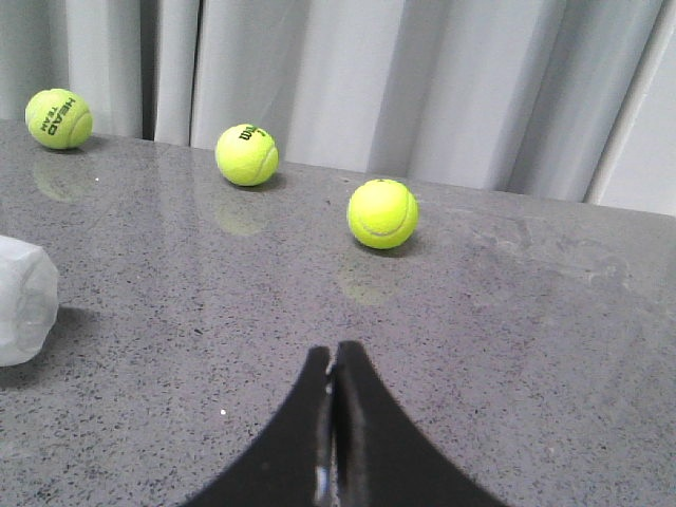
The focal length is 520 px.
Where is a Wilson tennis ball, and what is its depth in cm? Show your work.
Location: (383, 206)
Edges: (346, 214), (417, 214)
Size in pixels = 417 − 346 = 71 px
Actual size ≈ 6.6 cm
Distance from the camera = focal length × actual size ÷ size in pixels = 520 × 6.6 ÷ 71 = 48.3 cm
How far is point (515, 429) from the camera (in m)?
0.321
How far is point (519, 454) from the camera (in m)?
0.304
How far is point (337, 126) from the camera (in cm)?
66.7
